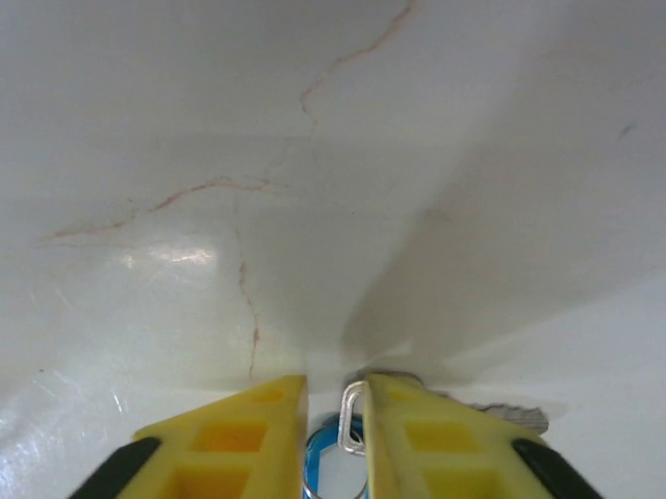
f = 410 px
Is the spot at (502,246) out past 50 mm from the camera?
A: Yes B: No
A
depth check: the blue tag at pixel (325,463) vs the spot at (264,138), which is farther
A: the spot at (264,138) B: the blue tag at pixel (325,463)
B
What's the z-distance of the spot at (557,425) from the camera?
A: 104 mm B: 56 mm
A
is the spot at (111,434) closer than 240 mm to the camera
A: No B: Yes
B
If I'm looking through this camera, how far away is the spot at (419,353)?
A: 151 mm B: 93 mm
B
